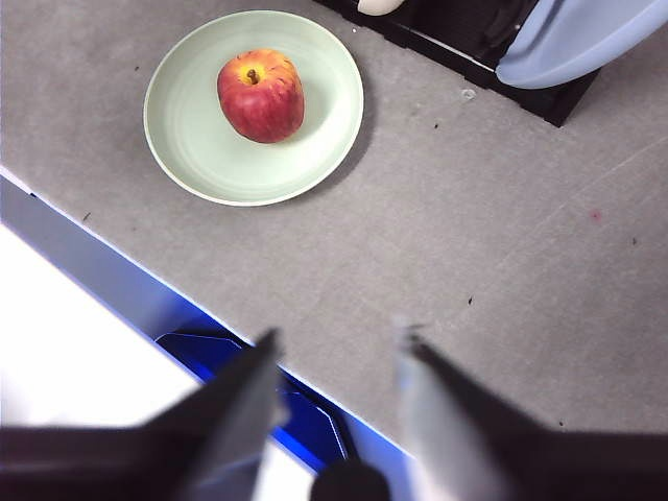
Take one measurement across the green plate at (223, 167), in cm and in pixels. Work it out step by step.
Physical size ~ 19.7 cm
Endpoints: (144, 108), (362, 108)
Size in pixels = 362 - 144 = 218 px
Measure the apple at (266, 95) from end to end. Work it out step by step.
Physical size ~ 6.7 cm
Endpoints: (222, 106), (301, 87)
Size in pixels = sqrt((301 - 222)**2 + (106 - 87)**2) = 81 px
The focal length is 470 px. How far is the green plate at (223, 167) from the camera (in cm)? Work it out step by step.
Distance from the camera = focal length * physical size / size in pixels = 470 * 19.7 / 218 = 42.5 cm
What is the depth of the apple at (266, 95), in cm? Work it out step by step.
Distance from the camera = focal length * physical size / size in pixels = 470 * 6.7 / 81 = 38.9 cm
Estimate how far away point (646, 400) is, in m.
0.37
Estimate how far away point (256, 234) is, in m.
0.42
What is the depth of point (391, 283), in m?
0.40
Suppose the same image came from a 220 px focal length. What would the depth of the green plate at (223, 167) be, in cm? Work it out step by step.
Distance from the camera = focal length * physical size / size in pixels = 220 * 19.7 / 218 = 19.9 cm
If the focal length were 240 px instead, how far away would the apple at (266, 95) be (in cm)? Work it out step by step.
Distance from the camera = focal length * physical size / size in pixels = 240 * 6.7 / 81 = 19.9 cm
